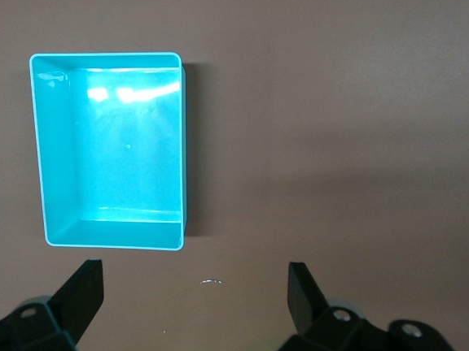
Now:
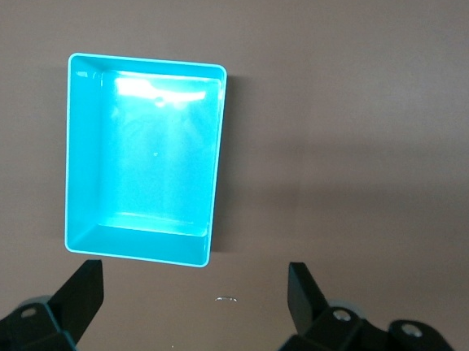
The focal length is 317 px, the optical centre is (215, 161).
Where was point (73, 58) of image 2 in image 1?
[34, 58]
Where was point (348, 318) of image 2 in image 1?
on the gripper
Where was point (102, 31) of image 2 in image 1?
[64, 31]
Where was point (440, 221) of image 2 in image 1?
[411, 188]
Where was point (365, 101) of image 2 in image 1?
[326, 76]
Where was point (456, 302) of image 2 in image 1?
[434, 266]
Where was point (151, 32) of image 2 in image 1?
[111, 28]
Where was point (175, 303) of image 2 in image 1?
[162, 290]
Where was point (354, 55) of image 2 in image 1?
[310, 32]
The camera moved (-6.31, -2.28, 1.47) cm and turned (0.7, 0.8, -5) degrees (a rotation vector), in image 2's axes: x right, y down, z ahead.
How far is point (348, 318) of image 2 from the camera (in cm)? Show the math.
Match in image 1: it moves with the camera, so can't triangulate
Depth ≈ 10.2 cm
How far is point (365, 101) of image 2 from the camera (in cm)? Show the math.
Match in image 1: (326, 76)
Lens distortion: small
Without the rotation = (326, 76) rotated by (-0.7, -0.8, 5) degrees = (327, 90)
Parallax in x = 327 - 365 = -38 px
Pixels from centre = 327 - 215 = 112 px
Depth = (focal length × move right - pixels from centre × move ahead) / parallax = (317 × (-6.31) - 112 × 1.47) / (-38) = (-2000.27 - 164.64) / (-38) = -2164.91 / (-38) = 57.0 cm
